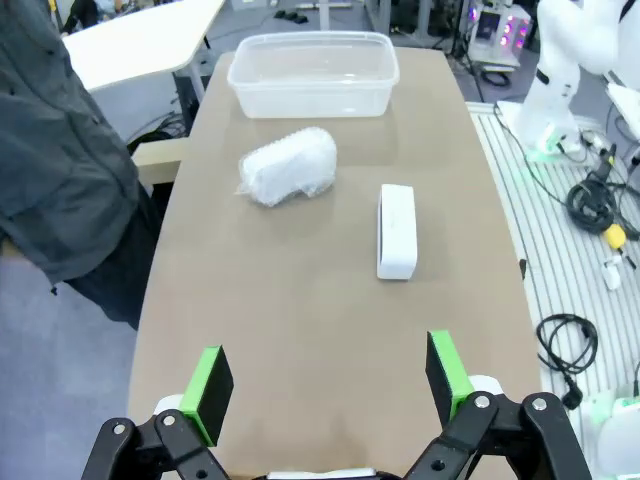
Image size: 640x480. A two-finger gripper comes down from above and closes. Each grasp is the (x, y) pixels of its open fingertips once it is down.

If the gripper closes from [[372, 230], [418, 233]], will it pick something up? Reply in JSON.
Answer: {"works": true}

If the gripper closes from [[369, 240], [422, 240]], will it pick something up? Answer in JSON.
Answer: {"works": true}

